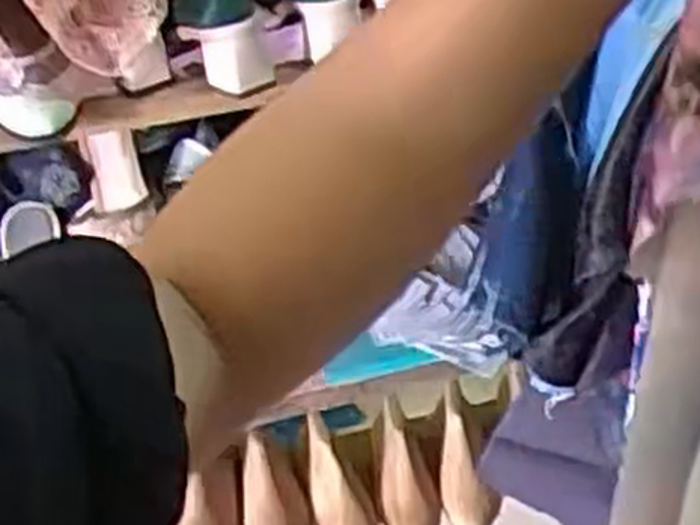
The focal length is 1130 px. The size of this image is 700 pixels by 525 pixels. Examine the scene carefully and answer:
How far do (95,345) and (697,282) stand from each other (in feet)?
0.63

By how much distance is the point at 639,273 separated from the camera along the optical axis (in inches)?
14.47

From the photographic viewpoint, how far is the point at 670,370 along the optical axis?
0.39 m

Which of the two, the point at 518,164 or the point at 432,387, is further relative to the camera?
the point at 432,387

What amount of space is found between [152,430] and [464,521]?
3.618ft

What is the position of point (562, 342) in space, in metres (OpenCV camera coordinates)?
(0.170, 0.064, 0.898)

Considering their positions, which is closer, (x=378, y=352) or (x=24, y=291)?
(x=24, y=291)

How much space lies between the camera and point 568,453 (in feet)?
3.97

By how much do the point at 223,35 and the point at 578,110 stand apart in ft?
1.09

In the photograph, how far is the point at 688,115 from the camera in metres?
0.32

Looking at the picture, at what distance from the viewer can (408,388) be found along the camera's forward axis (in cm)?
154.0

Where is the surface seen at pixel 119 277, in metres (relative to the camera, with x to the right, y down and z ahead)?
(-0.071, 0.005, 0.352)

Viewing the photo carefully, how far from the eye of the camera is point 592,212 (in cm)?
83.5

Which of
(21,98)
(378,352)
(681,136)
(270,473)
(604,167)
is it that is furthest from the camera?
(270,473)

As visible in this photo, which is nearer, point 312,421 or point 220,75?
point 220,75

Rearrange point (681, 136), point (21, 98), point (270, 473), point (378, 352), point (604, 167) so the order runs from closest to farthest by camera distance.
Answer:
point (681, 136) < point (604, 167) < point (21, 98) < point (378, 352) < point (270, 473)

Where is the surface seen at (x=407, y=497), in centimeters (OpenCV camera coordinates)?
(7.2, 29.7, 141.2)

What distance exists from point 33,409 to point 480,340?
2.549ft

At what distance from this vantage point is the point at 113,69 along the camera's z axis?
0.97 meters

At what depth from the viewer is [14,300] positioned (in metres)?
0.33

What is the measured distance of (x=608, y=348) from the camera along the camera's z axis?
0.89 m

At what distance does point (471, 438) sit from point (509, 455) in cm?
27.9

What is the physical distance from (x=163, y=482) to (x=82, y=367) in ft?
0.14
